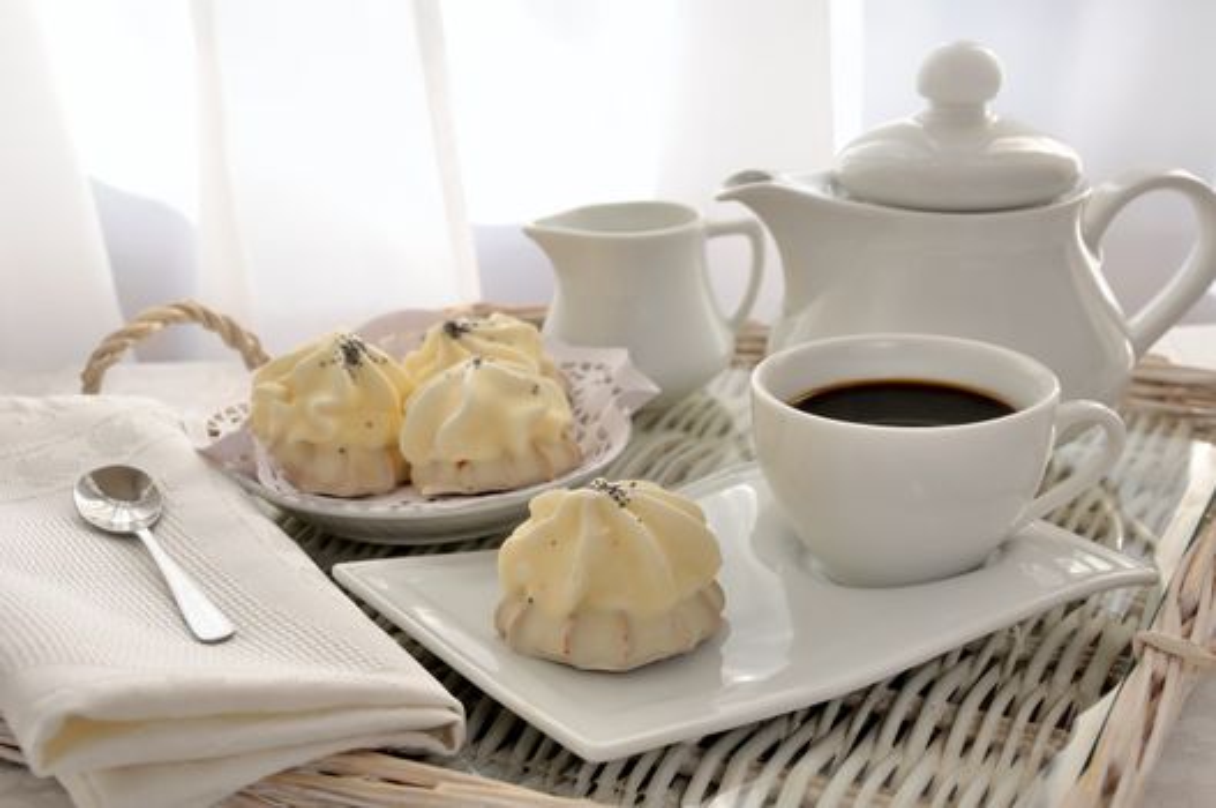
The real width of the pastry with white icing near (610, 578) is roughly 6.0 cm.
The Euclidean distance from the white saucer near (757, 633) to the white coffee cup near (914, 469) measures 6.4 cm.
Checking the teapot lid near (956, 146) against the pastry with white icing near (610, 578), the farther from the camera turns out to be the teapot lid.
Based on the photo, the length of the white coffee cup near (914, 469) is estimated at 10.3 cm.
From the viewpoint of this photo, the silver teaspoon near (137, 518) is 68.2 cm away.
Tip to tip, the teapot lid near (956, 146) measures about 7.5 cm.
